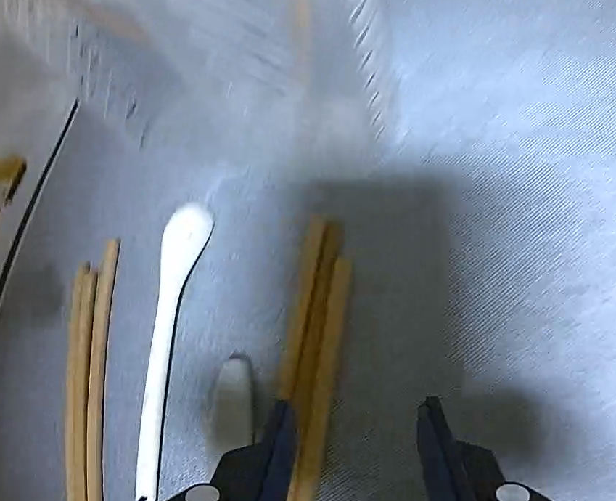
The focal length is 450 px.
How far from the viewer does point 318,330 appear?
0.513 ft

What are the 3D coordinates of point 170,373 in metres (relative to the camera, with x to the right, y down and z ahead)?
(-0.055, 0.047, 0.166)

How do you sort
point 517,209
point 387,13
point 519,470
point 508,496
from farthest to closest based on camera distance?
point 387,13, point 517,209, point 519,470, point 508,496

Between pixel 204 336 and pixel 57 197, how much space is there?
139 mm

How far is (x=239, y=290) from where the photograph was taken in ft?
0.57

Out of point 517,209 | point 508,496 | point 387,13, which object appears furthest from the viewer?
point 387,13

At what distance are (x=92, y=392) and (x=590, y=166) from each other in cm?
22.4

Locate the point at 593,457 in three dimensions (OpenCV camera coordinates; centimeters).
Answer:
(8.6, 6.1, 10.4)

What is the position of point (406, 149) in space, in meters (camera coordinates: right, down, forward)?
(0.039, -0.042, 0.176)

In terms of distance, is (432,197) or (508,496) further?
(432,197)

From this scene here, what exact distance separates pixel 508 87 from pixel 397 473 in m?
0.16

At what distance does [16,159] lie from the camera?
251 millimetres

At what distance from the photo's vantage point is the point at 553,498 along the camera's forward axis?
0.10 m

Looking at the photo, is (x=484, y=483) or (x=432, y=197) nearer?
(x=484, y=483)

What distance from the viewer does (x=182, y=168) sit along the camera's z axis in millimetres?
208

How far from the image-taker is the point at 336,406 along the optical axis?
14.3cm

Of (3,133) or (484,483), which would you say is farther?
(3,133)

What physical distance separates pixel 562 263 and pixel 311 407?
0.10 m

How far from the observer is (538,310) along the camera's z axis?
5.19 inches

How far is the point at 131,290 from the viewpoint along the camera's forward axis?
0.617ft

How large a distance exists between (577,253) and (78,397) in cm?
21.1

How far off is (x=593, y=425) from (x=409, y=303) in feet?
0.24

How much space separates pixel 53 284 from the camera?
0.671ft
